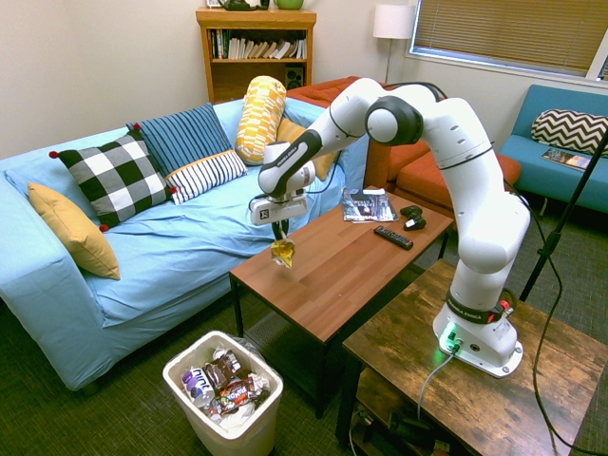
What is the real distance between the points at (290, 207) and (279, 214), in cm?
4.2
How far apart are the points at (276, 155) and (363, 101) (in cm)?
36.3
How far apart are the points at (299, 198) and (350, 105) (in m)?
0.439
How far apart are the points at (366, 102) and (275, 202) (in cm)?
47.6
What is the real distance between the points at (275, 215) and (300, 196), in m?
0.105
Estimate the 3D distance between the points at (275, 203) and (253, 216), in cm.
8.3
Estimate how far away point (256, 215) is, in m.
1.189
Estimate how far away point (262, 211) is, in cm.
119.9
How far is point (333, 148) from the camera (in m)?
0.948
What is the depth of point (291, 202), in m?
1.243
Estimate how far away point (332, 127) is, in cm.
91.4
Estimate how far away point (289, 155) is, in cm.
97.8
